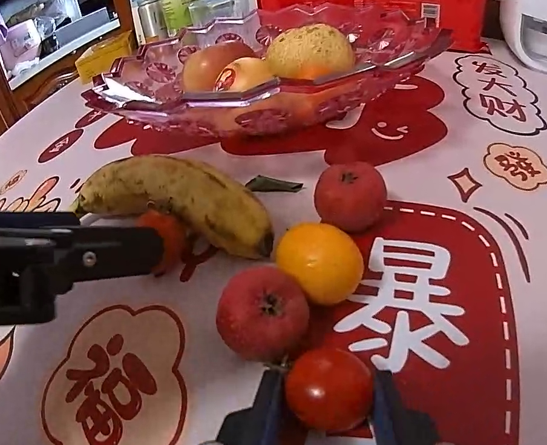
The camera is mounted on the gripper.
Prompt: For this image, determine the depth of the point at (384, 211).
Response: That's 189 millimeters.

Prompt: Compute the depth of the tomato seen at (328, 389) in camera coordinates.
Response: 99 millimeters from the camera.

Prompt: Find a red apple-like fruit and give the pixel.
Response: (262, 319)

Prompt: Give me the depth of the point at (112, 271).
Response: Looks like 125 millimeters.

